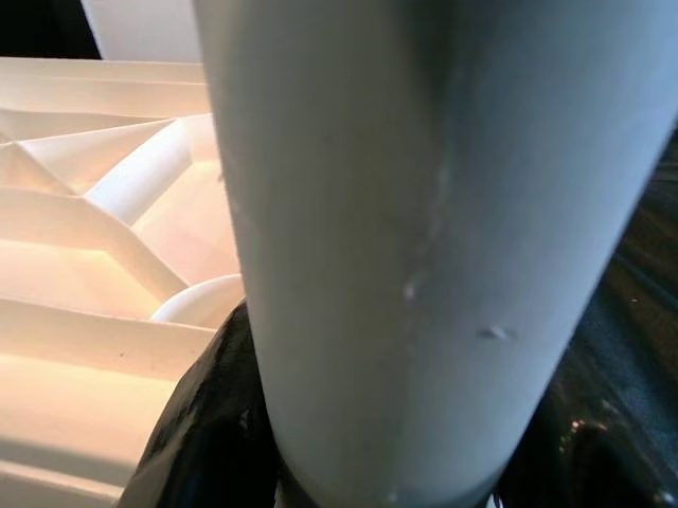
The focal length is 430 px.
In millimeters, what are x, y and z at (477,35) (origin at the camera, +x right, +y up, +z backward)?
(13, 19, -39)

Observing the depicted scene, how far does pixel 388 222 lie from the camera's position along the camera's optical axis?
48 millimetres

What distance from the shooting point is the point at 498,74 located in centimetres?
4.0

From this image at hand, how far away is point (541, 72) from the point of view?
0.040 m

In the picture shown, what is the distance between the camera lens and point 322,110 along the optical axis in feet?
0.145

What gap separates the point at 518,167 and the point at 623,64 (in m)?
0.013

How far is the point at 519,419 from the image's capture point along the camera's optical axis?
0.057 meters

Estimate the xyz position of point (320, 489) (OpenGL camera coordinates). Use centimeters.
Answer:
(-0.3, -3.4, -6.0)

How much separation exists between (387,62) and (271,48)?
0.012 meters

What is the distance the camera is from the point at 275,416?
0.061 metres

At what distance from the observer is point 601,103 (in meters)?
0.043

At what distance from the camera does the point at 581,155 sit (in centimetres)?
4.6

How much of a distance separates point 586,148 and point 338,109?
0.027 metres

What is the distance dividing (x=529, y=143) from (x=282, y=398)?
4.4 centimetres

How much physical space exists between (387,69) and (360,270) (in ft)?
0.074

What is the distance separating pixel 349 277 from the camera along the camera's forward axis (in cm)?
5.2

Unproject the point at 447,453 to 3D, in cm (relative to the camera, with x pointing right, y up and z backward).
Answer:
(1.4, -2.6, -5.4)
